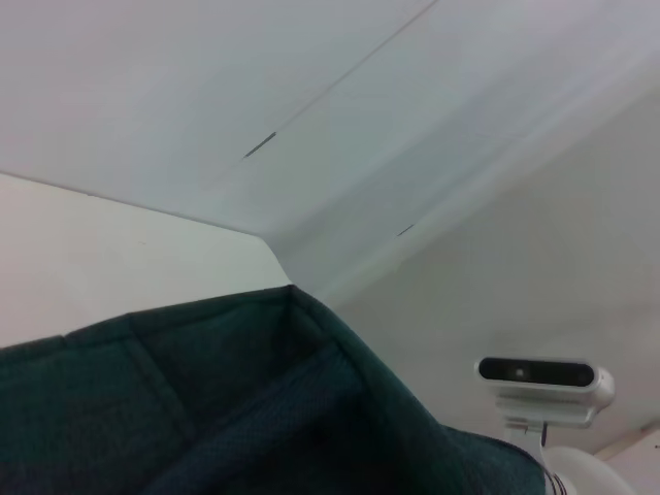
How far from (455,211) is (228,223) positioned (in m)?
0.70

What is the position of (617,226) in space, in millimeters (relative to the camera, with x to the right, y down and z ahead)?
(638, -52, 1380)

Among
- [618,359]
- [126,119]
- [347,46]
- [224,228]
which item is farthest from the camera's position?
[618,359]

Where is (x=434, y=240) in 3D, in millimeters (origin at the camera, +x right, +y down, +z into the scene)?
(259, -22, 1466)

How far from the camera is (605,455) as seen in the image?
136.9 cm

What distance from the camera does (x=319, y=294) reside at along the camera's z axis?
1.34 m

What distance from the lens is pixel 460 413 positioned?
1438 millimetres

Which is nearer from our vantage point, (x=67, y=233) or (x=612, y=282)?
(x=67, y=233)

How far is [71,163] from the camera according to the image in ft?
1.63

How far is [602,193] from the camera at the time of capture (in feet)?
4.55

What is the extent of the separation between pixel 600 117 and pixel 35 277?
3.932 ft

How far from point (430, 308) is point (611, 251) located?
0.41 meters

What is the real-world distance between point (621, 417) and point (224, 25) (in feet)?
4.23

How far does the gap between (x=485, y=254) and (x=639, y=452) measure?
52.5 cm

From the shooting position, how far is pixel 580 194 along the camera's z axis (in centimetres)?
139.7

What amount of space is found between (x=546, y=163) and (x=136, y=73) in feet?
3.77

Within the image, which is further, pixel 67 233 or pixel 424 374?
pixel 424 374

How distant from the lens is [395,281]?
1.49 metres

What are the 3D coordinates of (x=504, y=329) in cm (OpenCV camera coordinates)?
(40.9, 17.9, 142.6)

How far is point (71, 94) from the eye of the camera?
429 mm

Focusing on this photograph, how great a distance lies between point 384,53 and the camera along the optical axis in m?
0.60

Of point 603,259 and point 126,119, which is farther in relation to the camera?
point 603,259

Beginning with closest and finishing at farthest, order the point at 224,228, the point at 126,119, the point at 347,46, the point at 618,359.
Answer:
the point at 126,119, the point at 347,46, the point at 224,228, the point at 618,359
